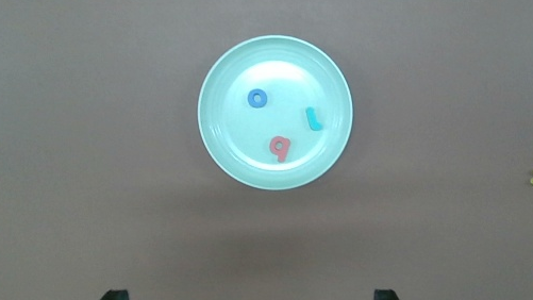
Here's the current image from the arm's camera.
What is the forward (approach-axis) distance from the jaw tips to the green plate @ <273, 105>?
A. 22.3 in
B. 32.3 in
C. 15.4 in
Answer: C.
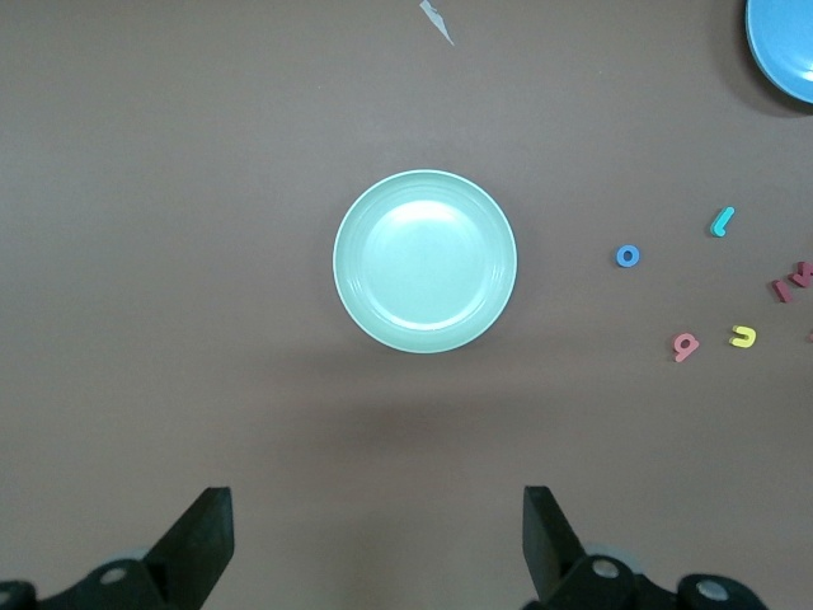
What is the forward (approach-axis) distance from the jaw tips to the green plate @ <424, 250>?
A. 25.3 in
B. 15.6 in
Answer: B.
